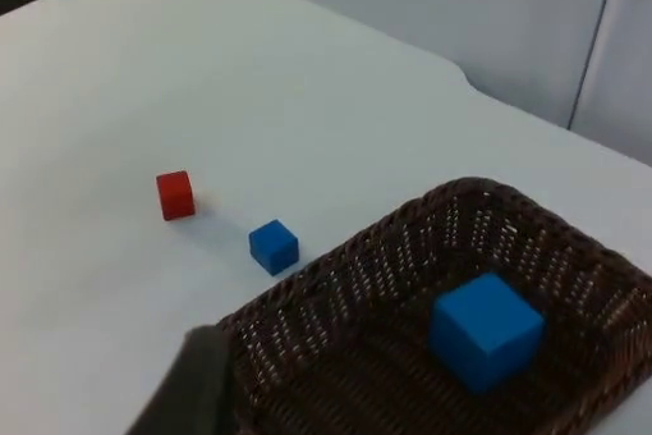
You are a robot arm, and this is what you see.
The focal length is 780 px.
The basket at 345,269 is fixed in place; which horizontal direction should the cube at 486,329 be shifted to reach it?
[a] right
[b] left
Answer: b
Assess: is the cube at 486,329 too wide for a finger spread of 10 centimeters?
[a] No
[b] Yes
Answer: a
